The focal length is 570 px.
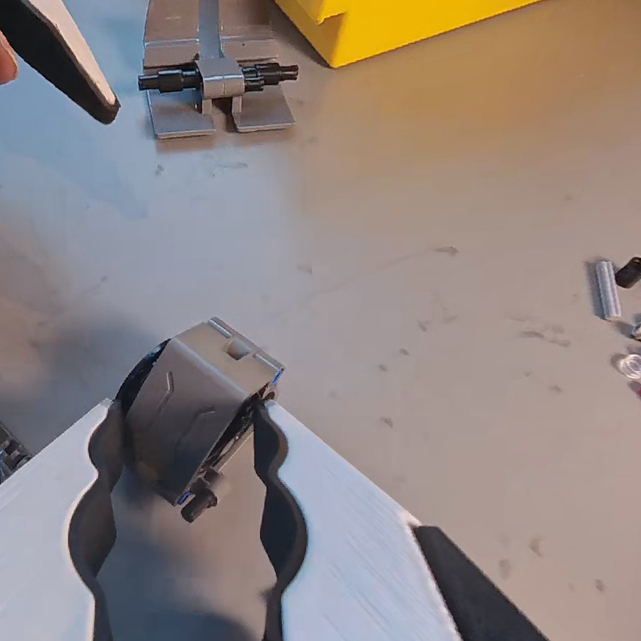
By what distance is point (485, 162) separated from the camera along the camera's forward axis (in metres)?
0.268

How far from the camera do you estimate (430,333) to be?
0.698ft

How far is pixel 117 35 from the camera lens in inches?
10.63

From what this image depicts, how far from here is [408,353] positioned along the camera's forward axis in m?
0.206

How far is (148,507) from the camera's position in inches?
6.00

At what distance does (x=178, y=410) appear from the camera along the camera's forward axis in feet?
0.448
